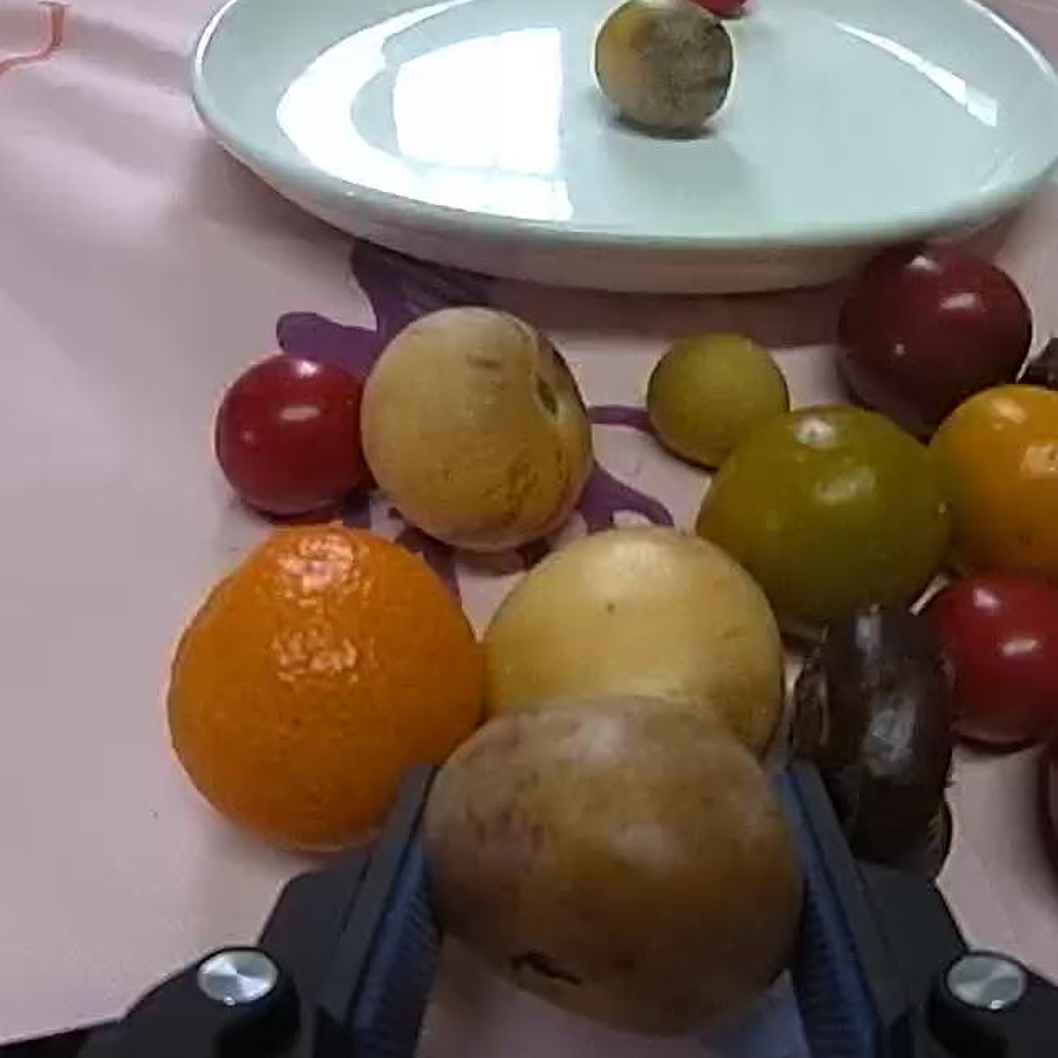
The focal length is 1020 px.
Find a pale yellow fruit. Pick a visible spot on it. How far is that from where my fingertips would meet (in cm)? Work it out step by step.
Where the fingertips would meet: at (604, 791), depth: about 13.1 cm
Pale yellow fruit: at (634, 629), depth: about 14.0 cm
Forward = object depth - fingertip depth = 14.0 - 13.1 = 0.9 cm
Right of the fingertips: about 0.4 cm
Down from the fingertips: about -2.1 cm
Straight-line distance = sqrt(forward^2 + right^2 + down^2) = sqrt(0.9^2 + 0.4^2 + (-2.1)^2) = 2.3 cm
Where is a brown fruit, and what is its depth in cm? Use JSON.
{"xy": [613, 865], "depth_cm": 8.9}
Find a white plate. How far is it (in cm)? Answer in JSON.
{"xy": [444, 141], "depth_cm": 26.8}
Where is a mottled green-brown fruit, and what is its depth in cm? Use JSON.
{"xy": [663, 62], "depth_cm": 25.2}
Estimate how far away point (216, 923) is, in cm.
13.5
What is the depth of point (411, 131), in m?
0.27
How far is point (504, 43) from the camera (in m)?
0.31
